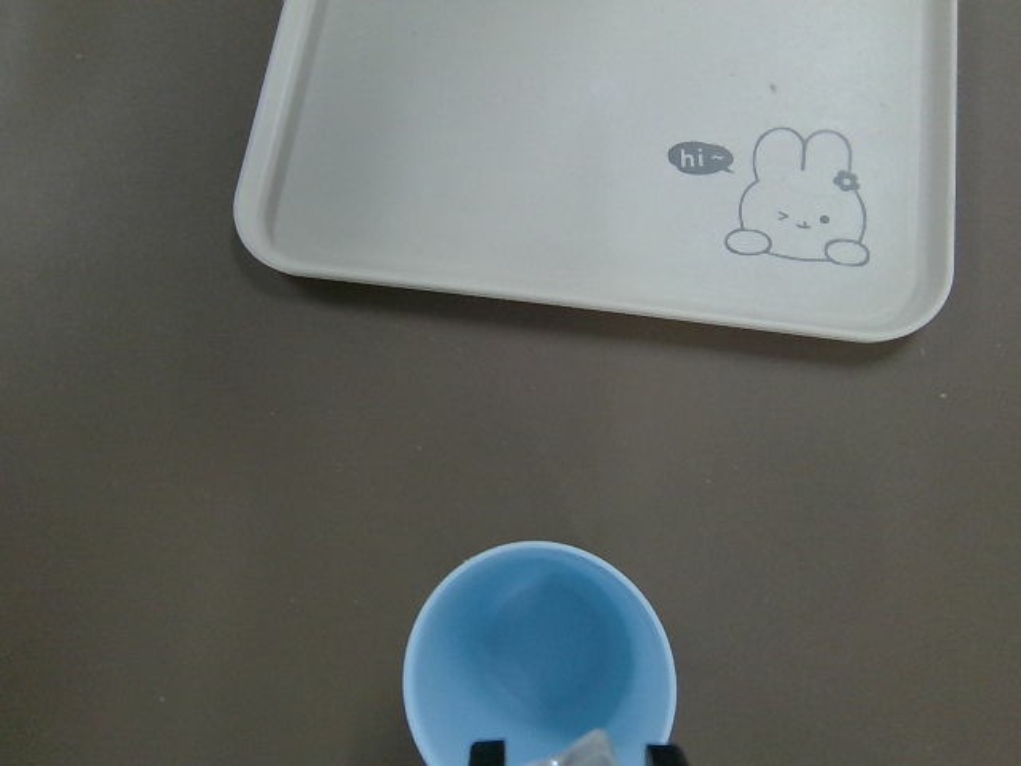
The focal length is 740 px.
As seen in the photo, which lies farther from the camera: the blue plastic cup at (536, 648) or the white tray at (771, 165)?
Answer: That's the white tray.
